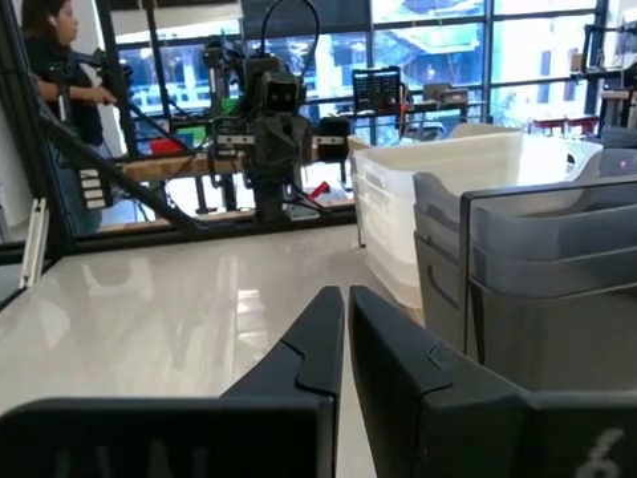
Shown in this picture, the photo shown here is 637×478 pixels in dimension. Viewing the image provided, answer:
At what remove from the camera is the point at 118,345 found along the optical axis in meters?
0.443

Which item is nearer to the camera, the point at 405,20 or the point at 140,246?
the point at 140,246

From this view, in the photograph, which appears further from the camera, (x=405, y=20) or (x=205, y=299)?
(x=405, y=20)

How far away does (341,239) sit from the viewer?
0.677 meters

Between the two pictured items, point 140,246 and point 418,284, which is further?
point 140,246

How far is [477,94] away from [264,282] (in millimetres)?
3656

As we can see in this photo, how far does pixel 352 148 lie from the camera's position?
1.925 ft

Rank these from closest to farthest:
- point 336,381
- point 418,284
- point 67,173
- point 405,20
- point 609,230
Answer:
point 336,381 < point 609,230 < point 418,284 < point 67,173 < point 405,20

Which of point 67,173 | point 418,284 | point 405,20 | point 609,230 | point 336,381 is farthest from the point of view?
point 405,20

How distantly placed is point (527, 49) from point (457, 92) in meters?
0.707

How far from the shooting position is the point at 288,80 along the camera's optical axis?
555mm

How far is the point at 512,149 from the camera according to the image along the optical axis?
49.6 cm

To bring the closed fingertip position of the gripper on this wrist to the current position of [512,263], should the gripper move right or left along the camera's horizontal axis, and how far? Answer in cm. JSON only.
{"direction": "right", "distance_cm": 9.4}

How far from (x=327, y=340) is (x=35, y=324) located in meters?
0.553

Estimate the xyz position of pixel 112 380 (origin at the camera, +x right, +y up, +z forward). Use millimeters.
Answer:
(-190, -130, 391)

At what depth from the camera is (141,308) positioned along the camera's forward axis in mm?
519

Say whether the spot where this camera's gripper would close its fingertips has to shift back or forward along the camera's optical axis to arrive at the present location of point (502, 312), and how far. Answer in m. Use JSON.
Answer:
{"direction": "forward", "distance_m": 0.131}

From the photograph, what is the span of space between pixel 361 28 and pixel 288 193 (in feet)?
10.270

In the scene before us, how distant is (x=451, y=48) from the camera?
355.5 centimetres

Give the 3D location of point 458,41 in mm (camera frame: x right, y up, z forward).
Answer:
(1150, 1622, 3549)

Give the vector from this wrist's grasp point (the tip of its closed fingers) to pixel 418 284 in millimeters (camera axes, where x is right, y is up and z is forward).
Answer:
(78, -21, 268)

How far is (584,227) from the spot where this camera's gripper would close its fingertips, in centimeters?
16.7

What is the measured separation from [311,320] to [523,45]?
4242 millimetres

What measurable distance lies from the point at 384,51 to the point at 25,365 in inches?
140.83

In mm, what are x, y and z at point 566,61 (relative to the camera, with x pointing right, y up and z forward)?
(2101, 1505, 3663)

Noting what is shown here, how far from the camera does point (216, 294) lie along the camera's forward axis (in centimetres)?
53.5

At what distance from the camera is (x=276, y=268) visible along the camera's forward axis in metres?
0.594
